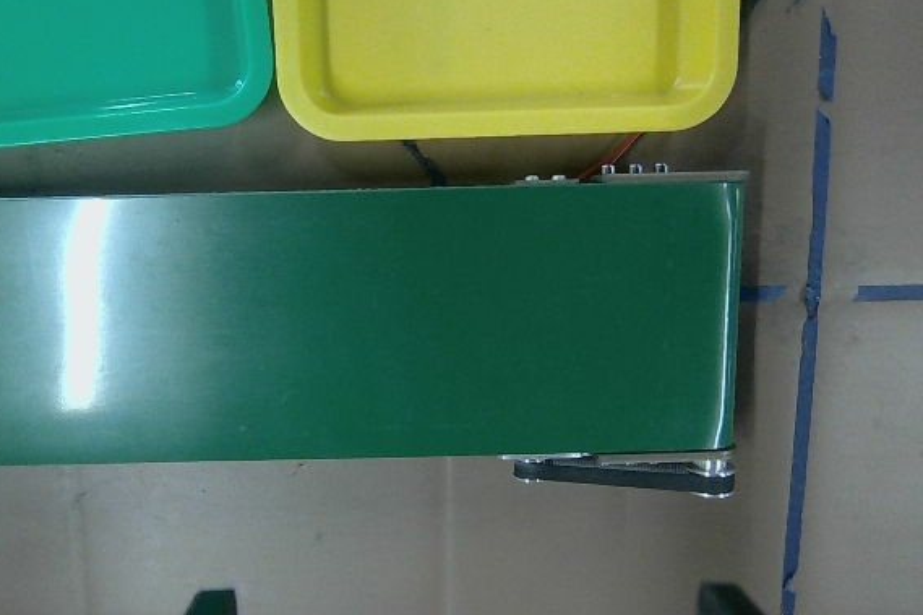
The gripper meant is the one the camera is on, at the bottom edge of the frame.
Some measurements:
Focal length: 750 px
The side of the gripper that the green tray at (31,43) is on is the left.
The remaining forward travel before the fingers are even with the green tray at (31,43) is 31.2 cm.
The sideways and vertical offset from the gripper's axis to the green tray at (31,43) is 24.0 cm to the left and 20.4 cm up.
